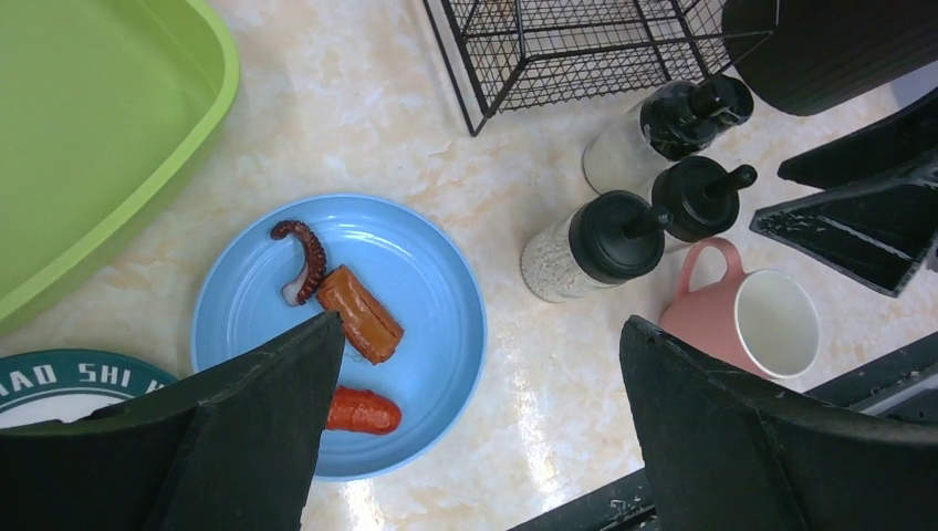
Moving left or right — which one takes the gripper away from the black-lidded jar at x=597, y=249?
left
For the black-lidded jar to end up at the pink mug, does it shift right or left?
right
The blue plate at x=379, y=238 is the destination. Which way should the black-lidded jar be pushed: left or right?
left
